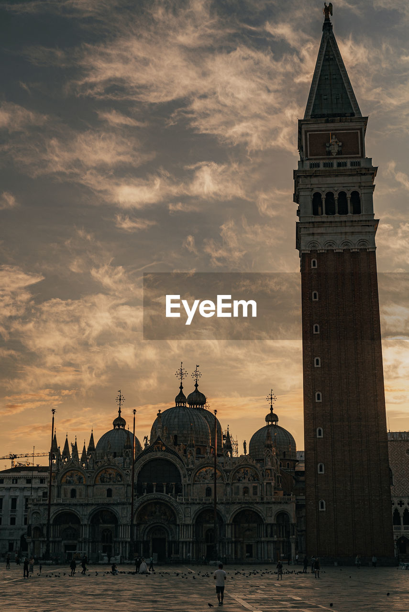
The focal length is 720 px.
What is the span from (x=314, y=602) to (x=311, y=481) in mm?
39280

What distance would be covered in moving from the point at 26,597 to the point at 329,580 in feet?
70.1

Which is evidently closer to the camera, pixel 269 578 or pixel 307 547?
pixel 269 578

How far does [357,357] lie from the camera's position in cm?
7275

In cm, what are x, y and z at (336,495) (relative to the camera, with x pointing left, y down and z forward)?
(-1279, 1844, 6975)

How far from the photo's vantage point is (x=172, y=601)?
32.5 m

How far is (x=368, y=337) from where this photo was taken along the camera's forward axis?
2886 inches

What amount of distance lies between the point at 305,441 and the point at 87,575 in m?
27.0

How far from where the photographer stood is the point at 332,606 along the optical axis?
29.9 m

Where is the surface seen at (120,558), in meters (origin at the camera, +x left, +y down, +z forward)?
(8.70, 26.22, 74.56)

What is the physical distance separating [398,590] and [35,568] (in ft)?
126

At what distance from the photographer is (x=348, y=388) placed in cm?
7206

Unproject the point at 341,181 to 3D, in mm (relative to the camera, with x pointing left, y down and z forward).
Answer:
(-14909, -13580, 78188)

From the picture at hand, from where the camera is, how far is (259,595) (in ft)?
120

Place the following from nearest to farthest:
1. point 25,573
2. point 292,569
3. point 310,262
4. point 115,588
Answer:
1. point 115,588
2. point 25,573
3. point 292,569
4. point 310,262

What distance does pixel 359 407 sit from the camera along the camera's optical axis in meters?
71.4

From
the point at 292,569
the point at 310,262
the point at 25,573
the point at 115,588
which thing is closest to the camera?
the point at 115,588

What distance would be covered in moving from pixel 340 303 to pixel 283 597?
43.7 metres

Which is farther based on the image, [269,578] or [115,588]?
[269,578]

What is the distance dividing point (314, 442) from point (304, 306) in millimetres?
14251

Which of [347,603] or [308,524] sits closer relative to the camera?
[347,603]

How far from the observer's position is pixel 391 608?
28656mm

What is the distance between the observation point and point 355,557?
67.8 m
